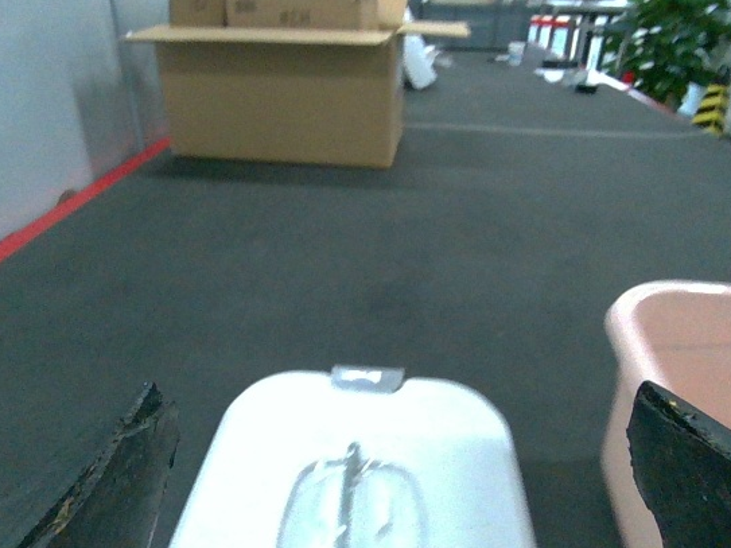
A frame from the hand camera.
So how far away from us is the surface at 347,326 in this picture?
(A) 60.8 centimeters (B) 107.9 centimeters
A
Give me the depth of the surface at 98,516.
(A) 10.1 centimeters (B) 7.2 centimeters
B
In this picture, how far from the camera is the surface at 4,228?
(A) 37.0 centimeters (B) 80.8 centimeters
B
What's the distance between the surface at 0,326 and the surface at 347,326?
(A) 77.8 centimeters (B) 39.6 centimeters
B
nearer the camera? the surface at 143,124 or the surface at 322,513
(A) the surface at 322,513 (B) the surface at 143,124
A
Which one is closer to the lens, the surface at 0,326 or the surface at 267,34, in this image?
(A) the surface at 267,34 (B) the surface at 0,326
B
Checking: how far is the surface at 4,228 from the surface at 98,516?
(A) 181.9 centimeters (B) 90.5 centimeters (C) 45.0 centimeters
B
How far is the surface at 267,34 located from the surface at 143,124?
(A) 93.9 centimeters (B) 42.8 centimeters (C) 452.1 centimeters (D) 206.1 centimeters
B
